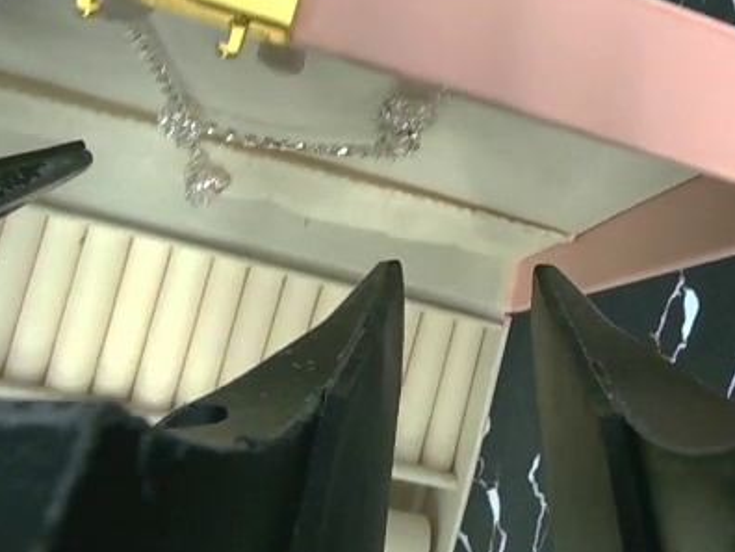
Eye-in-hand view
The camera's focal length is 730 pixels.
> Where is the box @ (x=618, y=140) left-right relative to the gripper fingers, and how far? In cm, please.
2.4 cm to the right.
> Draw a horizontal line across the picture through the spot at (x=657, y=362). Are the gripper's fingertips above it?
Yes.
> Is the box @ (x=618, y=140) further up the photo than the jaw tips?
Yes.
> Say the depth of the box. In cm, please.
~11.2 cm.
